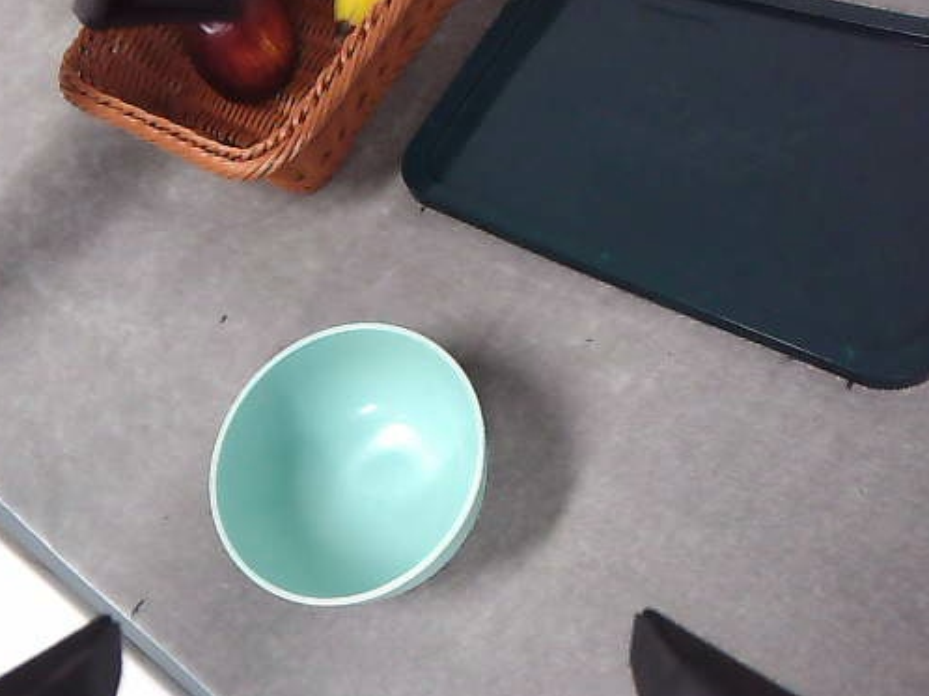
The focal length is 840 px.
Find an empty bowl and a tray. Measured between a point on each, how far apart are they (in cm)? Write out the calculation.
Empty bowl: at (349, 463), depth: about 39.5 cm
Tray: at (696, 161), depth: about 38.2 cm
Offset in the image plane: about 20.9 cm
Depth offset = 39.5 - 38.2 = 1.3 cm
Distance = sqrt(offset in the image plane^2 + depth offset^2) = sqrt(20.9^2 + 1.3^2) = 20.9 cm
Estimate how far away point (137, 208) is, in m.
0.514
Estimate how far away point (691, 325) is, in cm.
36.0
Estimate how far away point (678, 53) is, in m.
0.406
